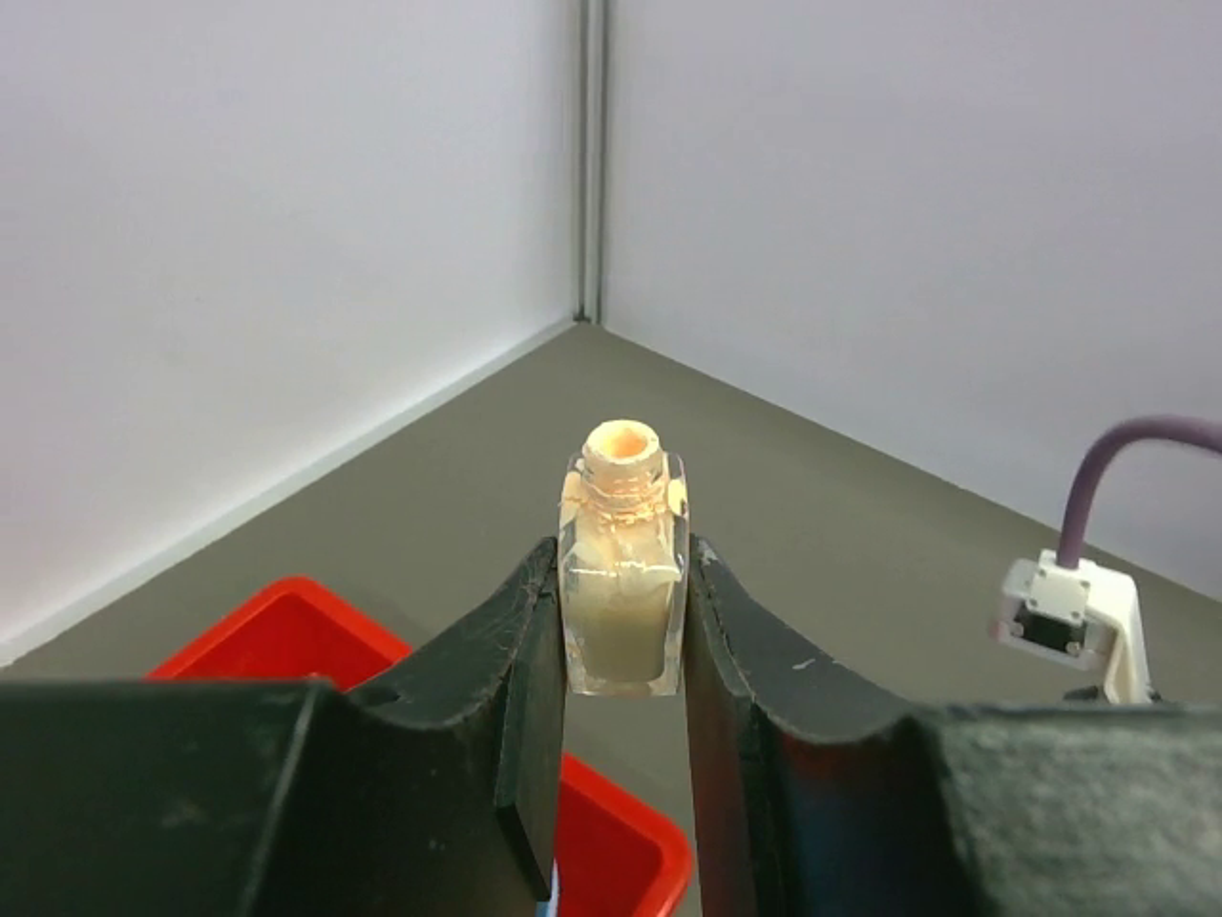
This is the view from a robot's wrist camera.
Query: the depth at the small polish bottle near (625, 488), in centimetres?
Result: That's 11.2 centimetres.
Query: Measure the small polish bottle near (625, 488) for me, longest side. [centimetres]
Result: 4.6 centimetres or so.
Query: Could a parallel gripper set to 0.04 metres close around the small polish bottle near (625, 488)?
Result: yes
